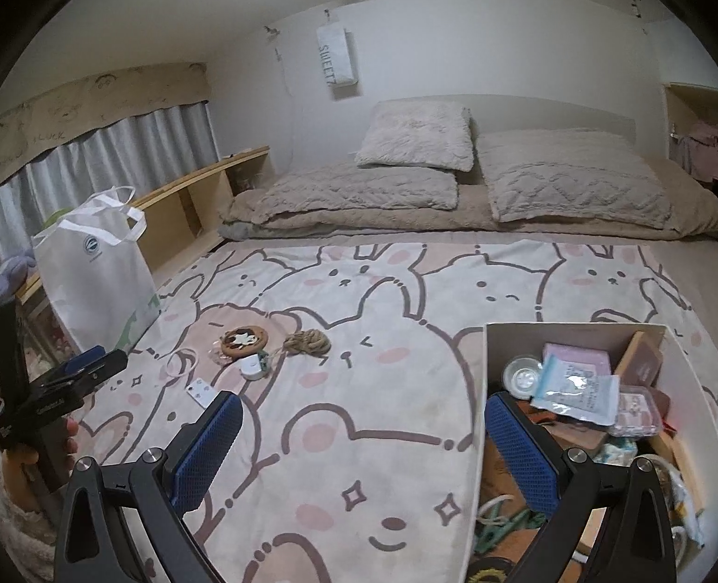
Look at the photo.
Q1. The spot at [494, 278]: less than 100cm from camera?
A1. Yes.

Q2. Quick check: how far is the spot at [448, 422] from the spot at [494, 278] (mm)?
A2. Approx. 331mm.

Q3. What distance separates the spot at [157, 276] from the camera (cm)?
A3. Approx. 85.6cm.

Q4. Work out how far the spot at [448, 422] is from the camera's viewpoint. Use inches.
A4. Approx. 12.0in.

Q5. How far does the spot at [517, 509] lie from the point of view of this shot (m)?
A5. Approx. 0.145m.

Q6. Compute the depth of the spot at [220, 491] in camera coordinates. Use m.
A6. Approx. 0.264m.

